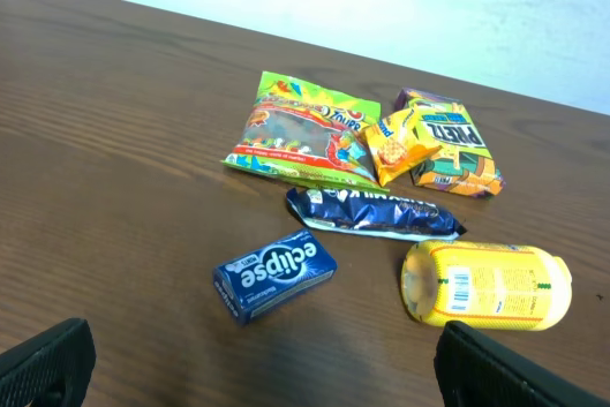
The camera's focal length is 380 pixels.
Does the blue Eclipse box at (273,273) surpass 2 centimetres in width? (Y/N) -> Y
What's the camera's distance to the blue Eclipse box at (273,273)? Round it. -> 0.25 metres
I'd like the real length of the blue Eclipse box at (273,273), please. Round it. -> 0.08 metres
